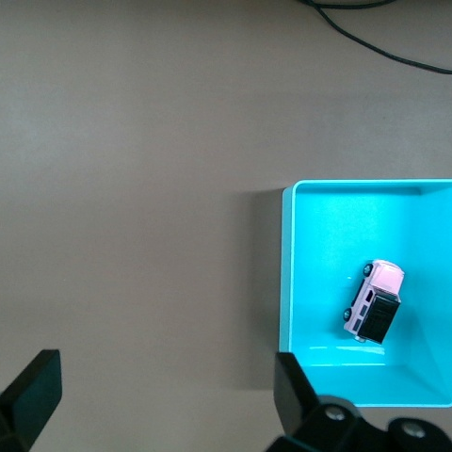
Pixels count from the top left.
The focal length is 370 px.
### How far off are the gripper fingertips from the bin at column 286, row 272?
34.4 cm.

